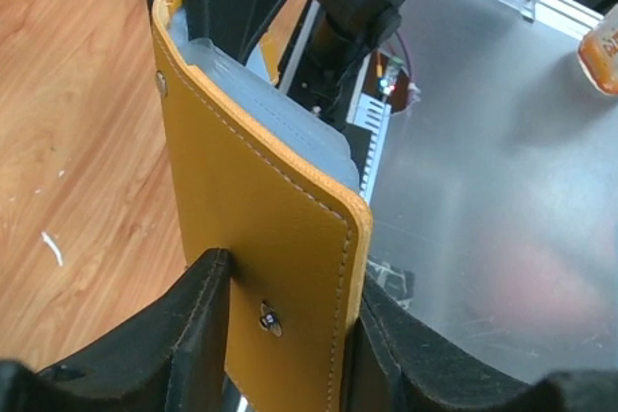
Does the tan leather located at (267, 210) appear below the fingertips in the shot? No.
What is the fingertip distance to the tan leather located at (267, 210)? The fingertips are 3.3 cm from the tan leather located at (267, 210).
